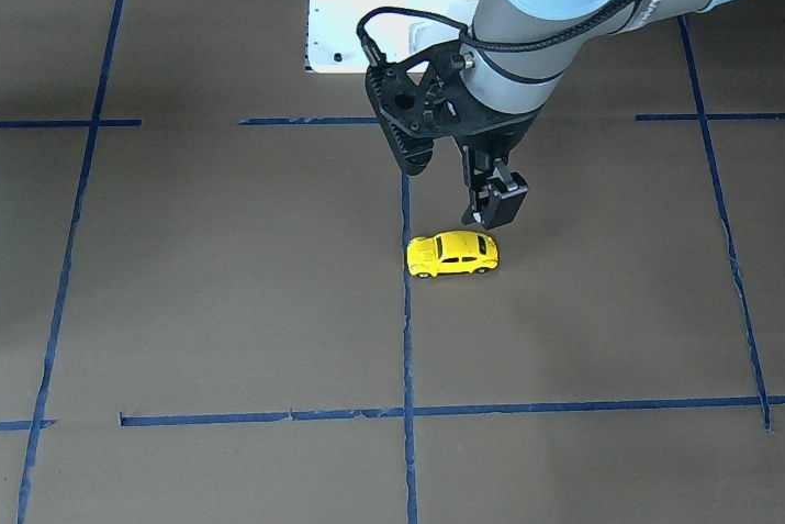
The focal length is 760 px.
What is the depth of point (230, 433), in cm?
81.6
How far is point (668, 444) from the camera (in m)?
0.836
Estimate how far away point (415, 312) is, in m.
0.883
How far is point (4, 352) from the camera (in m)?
0.846
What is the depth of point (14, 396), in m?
0.821
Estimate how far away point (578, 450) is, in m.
0.822
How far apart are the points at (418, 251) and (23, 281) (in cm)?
46.0
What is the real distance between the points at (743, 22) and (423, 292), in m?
0.635
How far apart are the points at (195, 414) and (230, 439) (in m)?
0.048
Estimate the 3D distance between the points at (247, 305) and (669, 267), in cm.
50.6
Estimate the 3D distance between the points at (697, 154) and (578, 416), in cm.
40.6
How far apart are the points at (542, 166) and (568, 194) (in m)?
0.050
